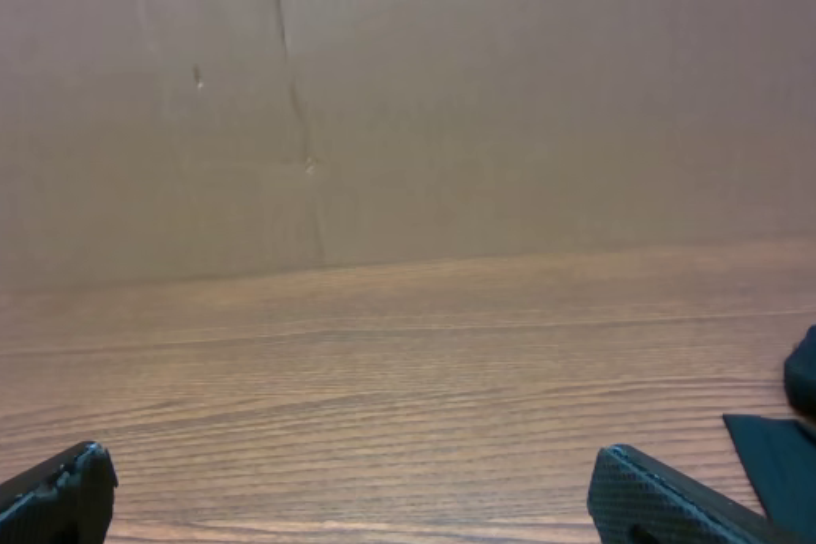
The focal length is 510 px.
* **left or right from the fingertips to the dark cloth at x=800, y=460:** right
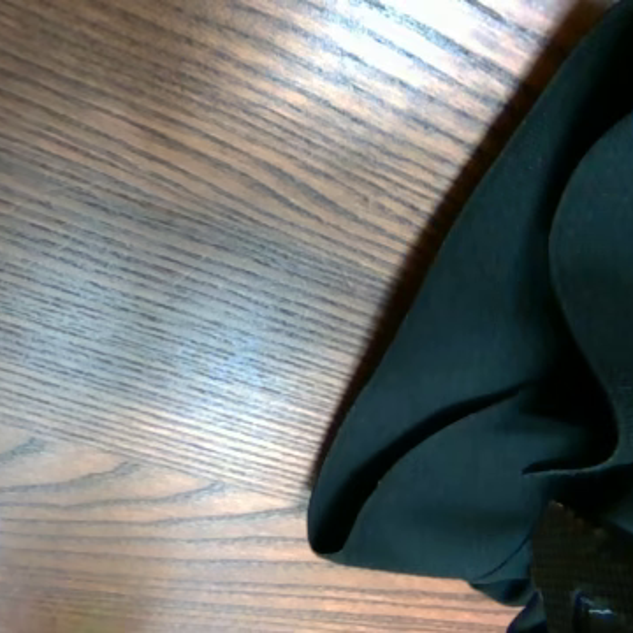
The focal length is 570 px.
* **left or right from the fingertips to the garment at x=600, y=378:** right
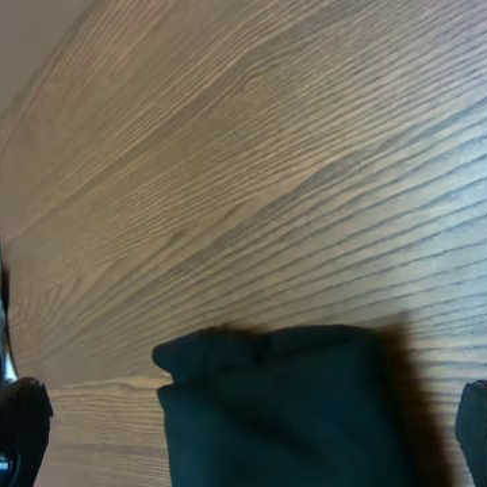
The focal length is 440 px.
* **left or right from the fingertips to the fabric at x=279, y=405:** right
